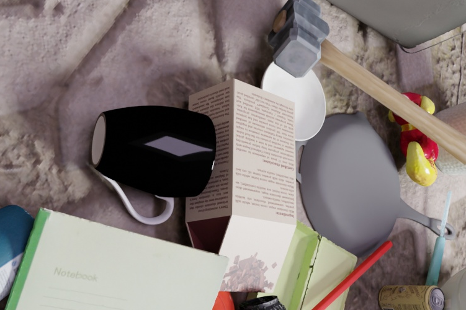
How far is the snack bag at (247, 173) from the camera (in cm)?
59.6
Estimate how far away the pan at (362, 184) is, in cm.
79.3
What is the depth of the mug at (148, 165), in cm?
54.4
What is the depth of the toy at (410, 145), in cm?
81.6
